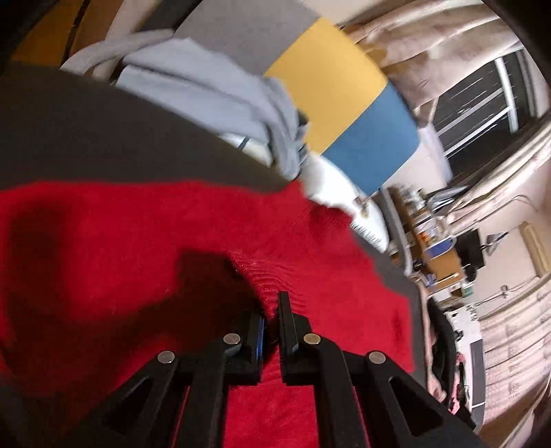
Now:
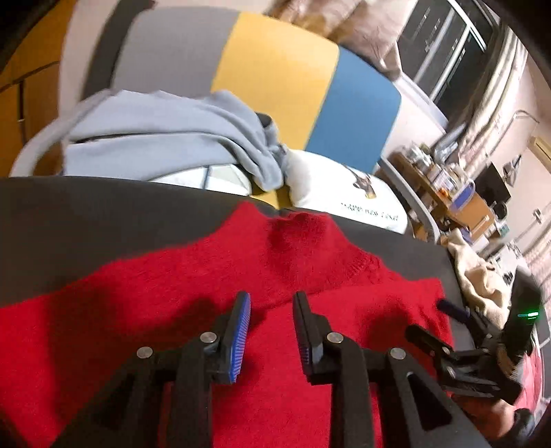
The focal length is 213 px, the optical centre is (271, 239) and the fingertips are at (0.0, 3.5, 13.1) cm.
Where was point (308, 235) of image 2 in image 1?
[330, 225]
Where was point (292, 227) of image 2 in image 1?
[323, 215]
